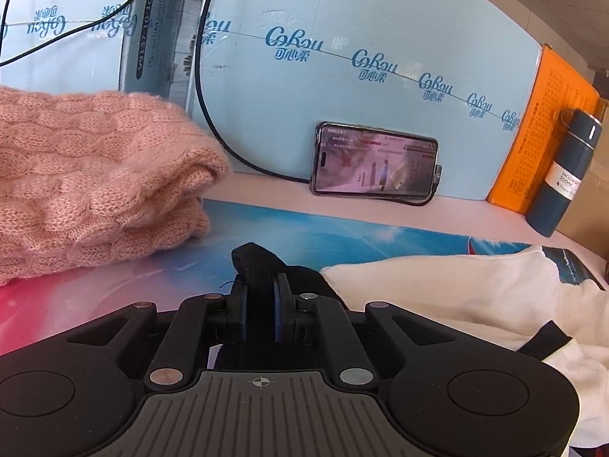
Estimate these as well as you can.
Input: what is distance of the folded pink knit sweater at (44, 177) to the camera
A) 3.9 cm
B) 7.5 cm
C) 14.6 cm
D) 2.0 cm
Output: C
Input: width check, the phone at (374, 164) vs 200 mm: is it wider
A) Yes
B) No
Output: B
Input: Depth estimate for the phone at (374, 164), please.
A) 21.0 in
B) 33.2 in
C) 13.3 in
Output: C
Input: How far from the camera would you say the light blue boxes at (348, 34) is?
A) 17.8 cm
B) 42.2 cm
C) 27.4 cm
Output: C
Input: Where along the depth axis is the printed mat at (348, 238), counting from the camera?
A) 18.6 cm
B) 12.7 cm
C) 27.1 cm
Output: C
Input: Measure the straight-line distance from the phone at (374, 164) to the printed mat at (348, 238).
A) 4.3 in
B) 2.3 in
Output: A
